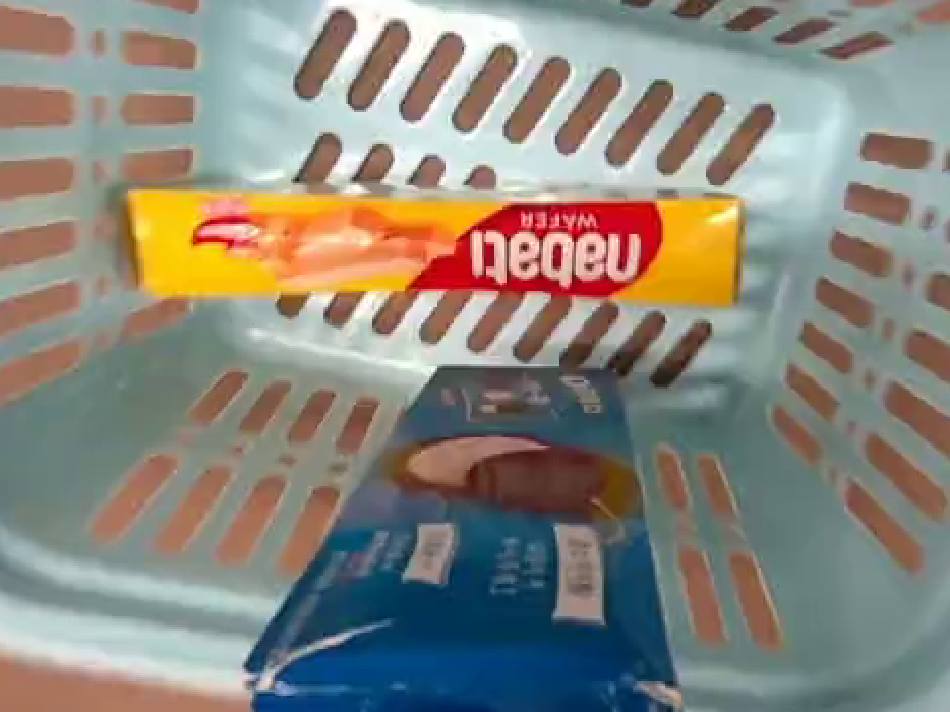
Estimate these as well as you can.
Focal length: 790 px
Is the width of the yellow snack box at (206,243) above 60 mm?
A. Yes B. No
B. No

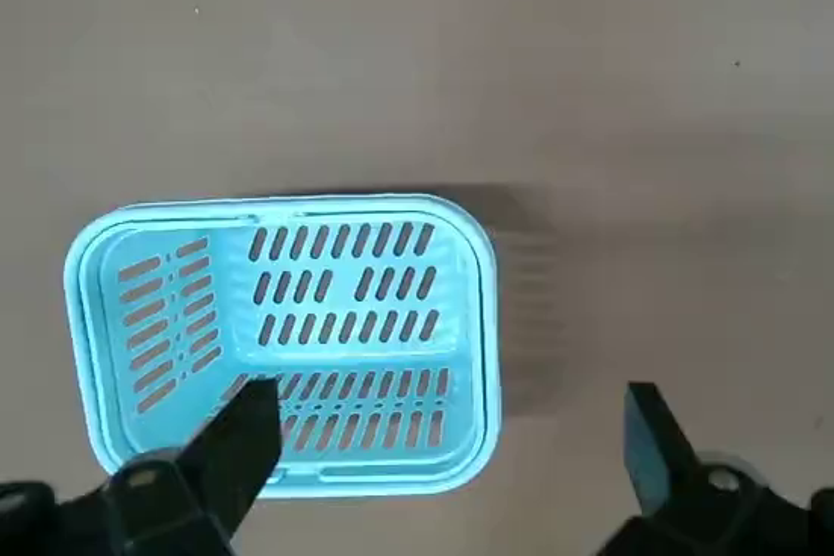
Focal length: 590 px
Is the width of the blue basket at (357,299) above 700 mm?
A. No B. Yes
A. No

